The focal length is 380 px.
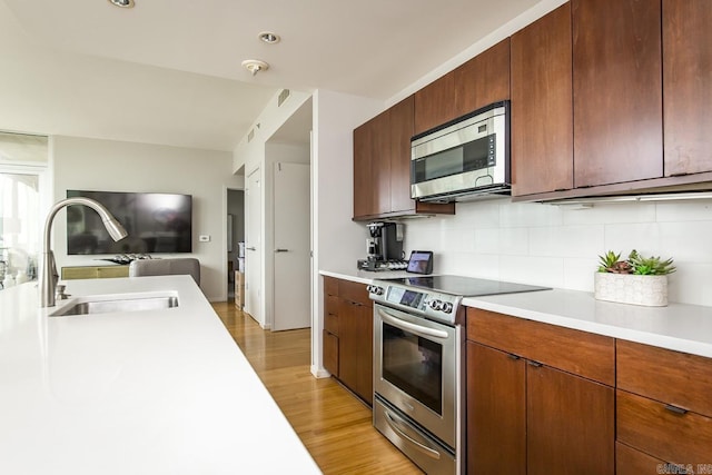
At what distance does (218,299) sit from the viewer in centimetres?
667

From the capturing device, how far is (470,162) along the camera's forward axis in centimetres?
203

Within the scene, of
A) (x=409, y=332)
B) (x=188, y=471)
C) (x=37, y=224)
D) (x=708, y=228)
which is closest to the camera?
(x=188, y=471)

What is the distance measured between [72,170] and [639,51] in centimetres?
695

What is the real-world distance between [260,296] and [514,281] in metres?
3.51

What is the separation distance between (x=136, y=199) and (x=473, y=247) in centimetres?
557

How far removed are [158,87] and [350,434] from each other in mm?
3772

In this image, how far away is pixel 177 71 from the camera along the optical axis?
3.54m

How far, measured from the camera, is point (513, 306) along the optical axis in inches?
58.4

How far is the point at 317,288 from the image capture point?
3219 mm

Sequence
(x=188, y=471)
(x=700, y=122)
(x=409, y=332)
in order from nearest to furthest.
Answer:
(x=188, y=471), (x=700, y=122), (x=409, y=332)

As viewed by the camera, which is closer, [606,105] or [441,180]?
[606,105]

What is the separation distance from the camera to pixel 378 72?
2.89 m

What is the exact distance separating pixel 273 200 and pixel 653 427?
13.8 feet

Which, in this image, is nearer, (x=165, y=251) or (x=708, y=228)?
(x=708, y=228)

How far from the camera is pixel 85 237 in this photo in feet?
19.1

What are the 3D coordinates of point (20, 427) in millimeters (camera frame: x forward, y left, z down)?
(571, 501, 284)

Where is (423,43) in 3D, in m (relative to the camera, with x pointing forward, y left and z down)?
(2.46, -0.43, -1.25)

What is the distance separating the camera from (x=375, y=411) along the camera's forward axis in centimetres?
230

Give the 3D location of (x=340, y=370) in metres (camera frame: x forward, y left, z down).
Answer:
(2.91, 0.11, 1.02)

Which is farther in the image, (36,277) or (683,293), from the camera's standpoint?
(36,277)

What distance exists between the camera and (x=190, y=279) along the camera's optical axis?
256 centimetres

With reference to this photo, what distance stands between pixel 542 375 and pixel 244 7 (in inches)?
88.9
